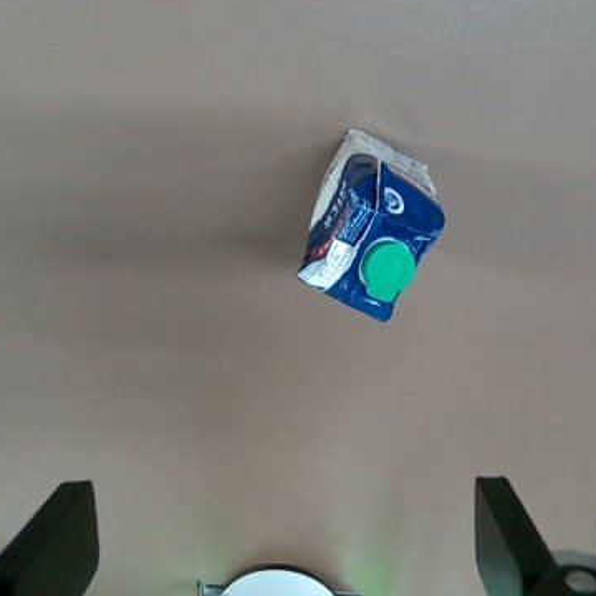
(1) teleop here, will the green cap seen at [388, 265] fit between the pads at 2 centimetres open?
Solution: no
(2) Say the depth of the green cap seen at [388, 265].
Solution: about 37.7 centimetres
